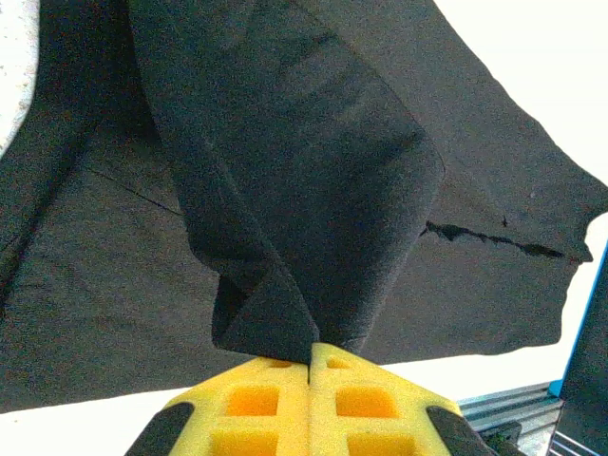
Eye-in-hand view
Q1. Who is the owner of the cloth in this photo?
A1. The photo cannot show that.

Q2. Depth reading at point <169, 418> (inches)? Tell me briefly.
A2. About 2.3 in.

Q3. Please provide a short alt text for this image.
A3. A yellow gripper pinches a fold of dark cloth above a white surface.

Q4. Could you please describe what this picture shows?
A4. A yellow gripper holds a fold of black fabric that is spread over a white surface, with part of a metallic structure visible in the lower right corner.

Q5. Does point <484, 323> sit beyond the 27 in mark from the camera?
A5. nope

